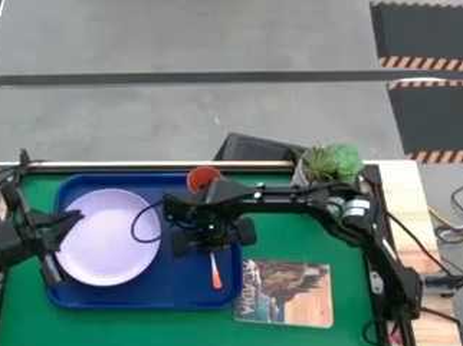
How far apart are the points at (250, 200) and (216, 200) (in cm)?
6.0
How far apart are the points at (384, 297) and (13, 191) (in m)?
0.732
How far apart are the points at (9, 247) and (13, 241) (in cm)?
1.0
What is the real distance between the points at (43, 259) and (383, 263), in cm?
59.7
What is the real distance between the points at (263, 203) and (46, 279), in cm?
37.9
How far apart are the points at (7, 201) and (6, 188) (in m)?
0.021
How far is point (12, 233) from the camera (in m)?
0.677
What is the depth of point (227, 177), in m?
0.824
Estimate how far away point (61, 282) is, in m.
0.728
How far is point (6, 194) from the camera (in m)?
0.733
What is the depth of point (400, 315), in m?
0.926
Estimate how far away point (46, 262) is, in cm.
74.2
